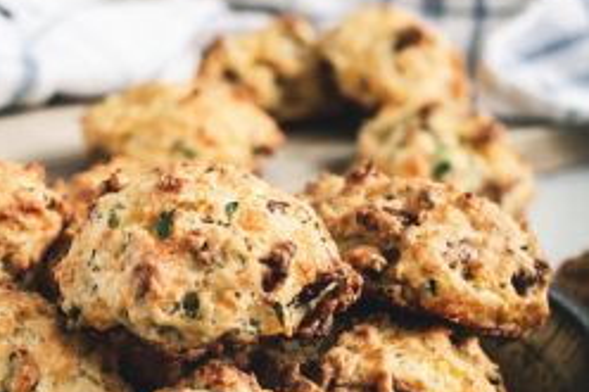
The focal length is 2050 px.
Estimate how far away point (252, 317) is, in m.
0.50
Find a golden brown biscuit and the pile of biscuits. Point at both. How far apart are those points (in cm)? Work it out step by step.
Golden brown biscuit: pixel (203, 262), depth ≈ 50.0 cm
Pile of biscuits: pixel (212, 293), depth ≈ 49.8 cm
Gap in the image plane ≈ 0.8 cm
Depth gap = 50.0 - 49.8 = 0.2 cm
Distance = √(gap in the image plane² + depth gap²) = √(0.8² + 0.2²) = 0.8 cm
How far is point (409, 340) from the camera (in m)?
0.53
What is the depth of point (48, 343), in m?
0.52
